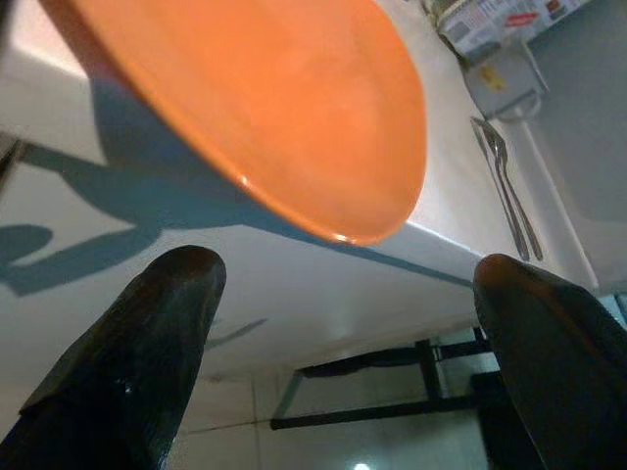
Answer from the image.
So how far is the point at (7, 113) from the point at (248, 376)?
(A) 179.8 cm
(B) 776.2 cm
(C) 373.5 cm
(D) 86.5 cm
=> D
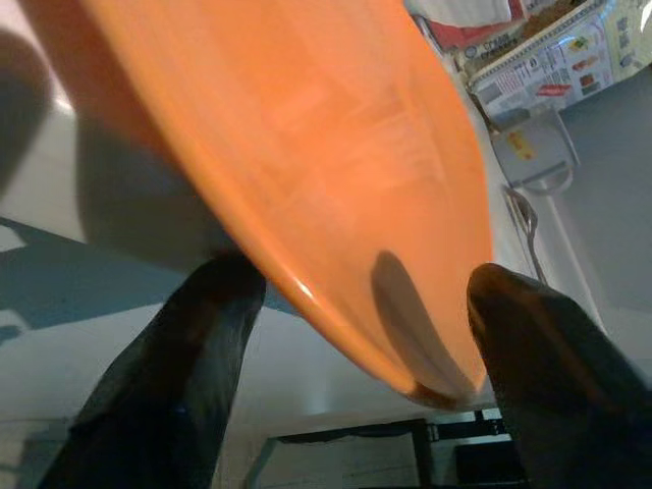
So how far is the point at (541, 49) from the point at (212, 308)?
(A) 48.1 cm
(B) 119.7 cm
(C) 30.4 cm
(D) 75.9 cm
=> A
